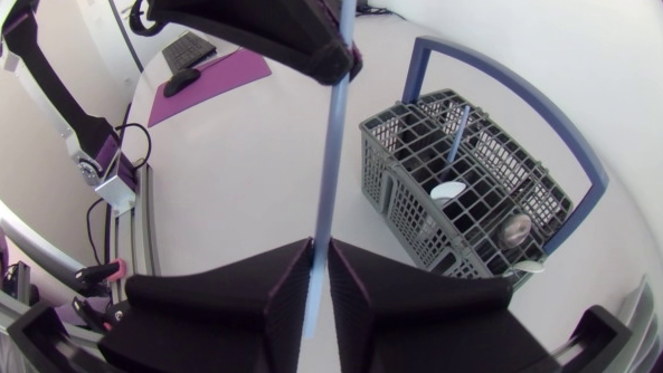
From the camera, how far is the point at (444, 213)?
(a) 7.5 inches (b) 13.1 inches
(a) 7.5 inches
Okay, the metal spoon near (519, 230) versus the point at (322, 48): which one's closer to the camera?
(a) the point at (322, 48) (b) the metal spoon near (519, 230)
(a) the point at (322, 48)
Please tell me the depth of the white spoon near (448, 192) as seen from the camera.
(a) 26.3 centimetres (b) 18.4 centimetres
(b) 18.4 centimetres
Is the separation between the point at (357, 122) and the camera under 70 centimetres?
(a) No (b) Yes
(b) Yes
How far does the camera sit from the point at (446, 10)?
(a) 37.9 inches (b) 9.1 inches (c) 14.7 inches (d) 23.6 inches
(d) 23.6 inches
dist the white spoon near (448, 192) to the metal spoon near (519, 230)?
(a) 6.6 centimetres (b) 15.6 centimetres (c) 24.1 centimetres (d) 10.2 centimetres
(a) 6.6 centimetres
